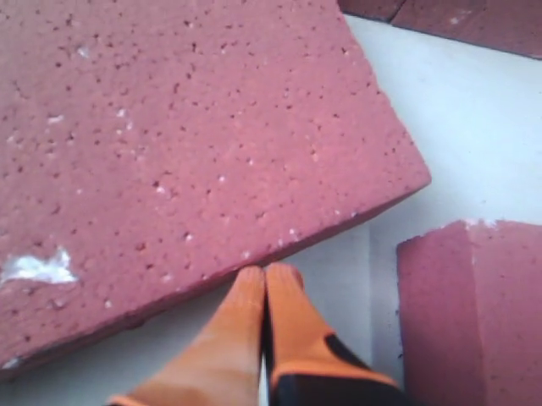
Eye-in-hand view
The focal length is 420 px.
Q: What is the distance between the camera and the spot at <509, 331>?
A: 129 mm
Q: Along the camera's viewing axis, how much farther is the spot at <244, 163> than the spot at <108, 323>?
A: 22 mm
Q: is the camera less than 300 mm away from the front-row brick at <474, 314>
Write 1 for yes and 0 for no.
A: 1
Q: How far is the spot at <108, 323> to the front-row brick at <474, 314>?
A: 106 mm
